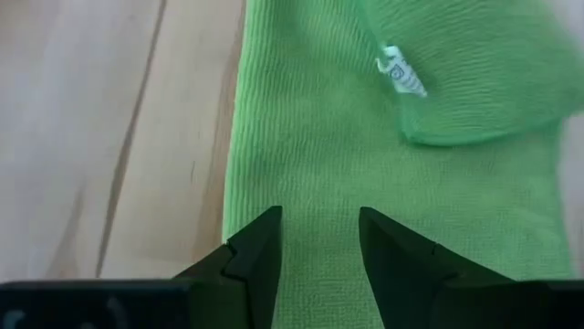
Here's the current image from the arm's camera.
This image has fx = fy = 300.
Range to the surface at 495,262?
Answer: about 12.5 cm
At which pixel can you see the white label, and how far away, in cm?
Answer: 401,75, 12.7 cm
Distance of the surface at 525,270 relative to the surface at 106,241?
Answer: about 17.4 cm
